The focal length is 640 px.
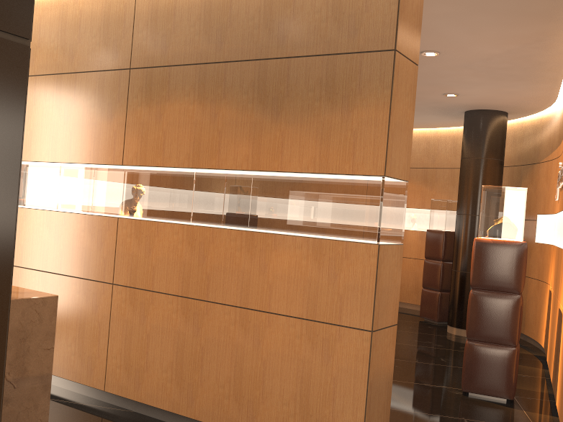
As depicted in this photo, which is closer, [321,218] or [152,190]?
[321,218]

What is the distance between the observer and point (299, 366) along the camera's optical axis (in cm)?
402

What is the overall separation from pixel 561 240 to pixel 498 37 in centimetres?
241

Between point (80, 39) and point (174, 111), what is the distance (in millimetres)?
1238

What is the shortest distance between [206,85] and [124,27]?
0.98 metres

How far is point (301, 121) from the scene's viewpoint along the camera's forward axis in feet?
13.4

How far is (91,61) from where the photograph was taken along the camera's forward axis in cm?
511

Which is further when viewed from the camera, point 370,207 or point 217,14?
point 217,14

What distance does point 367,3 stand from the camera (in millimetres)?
3886

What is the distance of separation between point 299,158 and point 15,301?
2.05 metres

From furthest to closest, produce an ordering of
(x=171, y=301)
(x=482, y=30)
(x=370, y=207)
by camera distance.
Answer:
(x=482, y=30)
(x=171, y=301)
(x=370, y=207)

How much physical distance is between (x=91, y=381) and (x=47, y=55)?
108 inches

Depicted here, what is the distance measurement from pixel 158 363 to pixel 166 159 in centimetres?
149

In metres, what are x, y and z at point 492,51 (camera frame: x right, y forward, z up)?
(2.04, 6.27, 1.55)

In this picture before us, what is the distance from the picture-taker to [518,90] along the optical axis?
7.93m

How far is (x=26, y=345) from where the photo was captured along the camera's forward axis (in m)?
2.64

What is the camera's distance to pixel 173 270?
15.0 feet

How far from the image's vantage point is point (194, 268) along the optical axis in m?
4.48

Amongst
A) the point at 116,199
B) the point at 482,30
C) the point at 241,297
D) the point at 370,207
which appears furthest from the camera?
the point at 482,30

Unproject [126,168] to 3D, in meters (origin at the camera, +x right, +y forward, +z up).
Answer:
(-1.19, 4.87, 0.32)

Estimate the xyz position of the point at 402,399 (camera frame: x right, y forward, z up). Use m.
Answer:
(1.08, 5.78, -1.69)

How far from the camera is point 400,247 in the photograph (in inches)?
160
